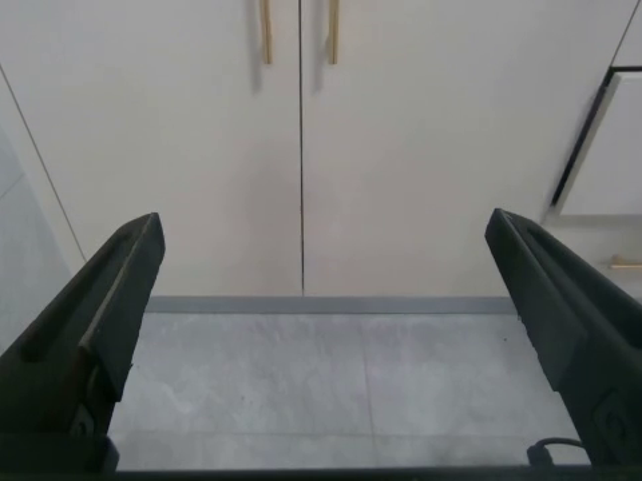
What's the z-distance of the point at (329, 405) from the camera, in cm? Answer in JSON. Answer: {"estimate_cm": 85.3}
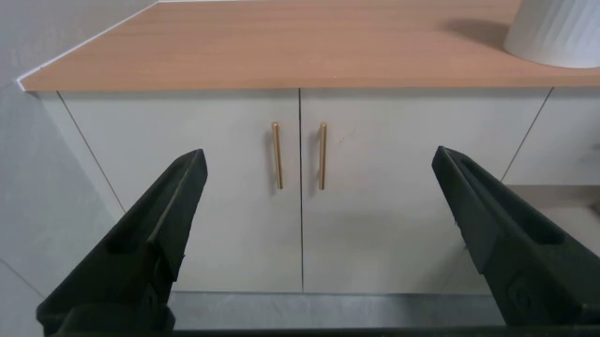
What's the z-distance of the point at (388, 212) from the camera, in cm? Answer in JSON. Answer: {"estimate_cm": 69.9}
